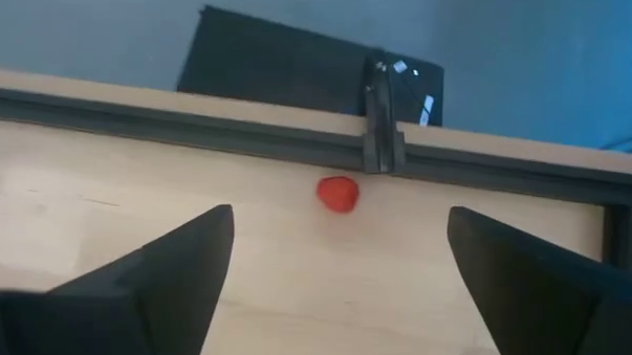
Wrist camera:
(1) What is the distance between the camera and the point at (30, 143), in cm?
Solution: ~24.8 centimetres
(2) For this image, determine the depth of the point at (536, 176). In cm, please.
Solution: ~22.6 centimetres
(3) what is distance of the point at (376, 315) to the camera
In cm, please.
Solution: ~22.4 centimetres
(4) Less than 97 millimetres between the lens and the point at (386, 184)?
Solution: nope
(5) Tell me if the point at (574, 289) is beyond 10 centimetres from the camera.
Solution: nope
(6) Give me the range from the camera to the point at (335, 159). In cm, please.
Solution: ~22.8 centimetres
